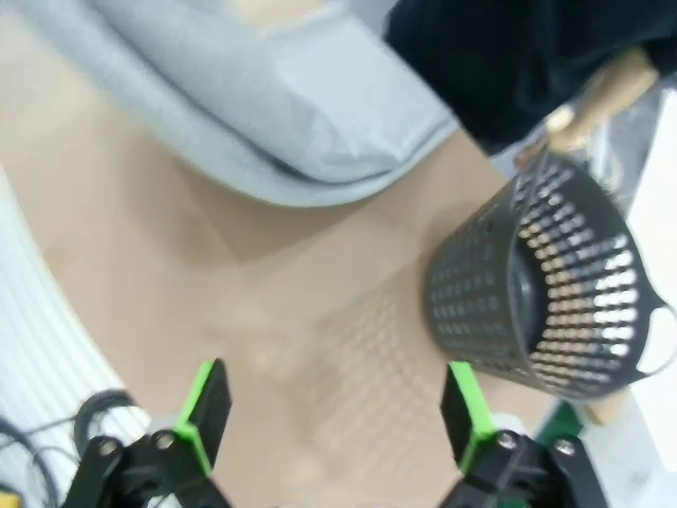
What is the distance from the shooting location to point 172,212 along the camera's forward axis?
0.426m

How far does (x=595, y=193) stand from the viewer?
14.18 inches

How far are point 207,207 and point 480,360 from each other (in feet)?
1.187

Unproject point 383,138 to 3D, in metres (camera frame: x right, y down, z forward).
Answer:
(0.062, -0.178, 0.521)

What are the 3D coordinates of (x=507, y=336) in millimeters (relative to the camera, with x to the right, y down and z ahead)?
(144, 61, 304)

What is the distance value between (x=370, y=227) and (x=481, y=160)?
0.230m

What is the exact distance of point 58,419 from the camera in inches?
17.50

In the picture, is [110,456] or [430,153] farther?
[430,153]

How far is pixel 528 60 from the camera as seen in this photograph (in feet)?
1.569

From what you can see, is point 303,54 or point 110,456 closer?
point 110,456

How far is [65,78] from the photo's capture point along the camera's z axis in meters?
0.413

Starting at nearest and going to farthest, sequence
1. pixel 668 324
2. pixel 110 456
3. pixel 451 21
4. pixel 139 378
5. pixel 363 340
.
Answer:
pixel 110 456, pixel 139 378, pixel 363 340, pixel 451 21, pixel 668 324

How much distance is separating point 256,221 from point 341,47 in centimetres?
32.1

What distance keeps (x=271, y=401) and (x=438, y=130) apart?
449mm

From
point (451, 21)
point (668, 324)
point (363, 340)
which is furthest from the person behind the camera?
point (668, 324)

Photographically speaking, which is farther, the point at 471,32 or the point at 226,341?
the point at 471,32

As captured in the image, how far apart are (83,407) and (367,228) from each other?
500mm

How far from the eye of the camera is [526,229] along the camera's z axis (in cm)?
48.6

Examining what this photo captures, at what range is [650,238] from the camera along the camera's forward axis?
705 mm

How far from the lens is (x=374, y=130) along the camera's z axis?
0.519 meters

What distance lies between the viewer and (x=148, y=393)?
0.380 metres

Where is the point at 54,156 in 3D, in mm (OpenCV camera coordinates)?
(-377, -143, 393)

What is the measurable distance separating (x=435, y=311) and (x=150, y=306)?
1.094ft
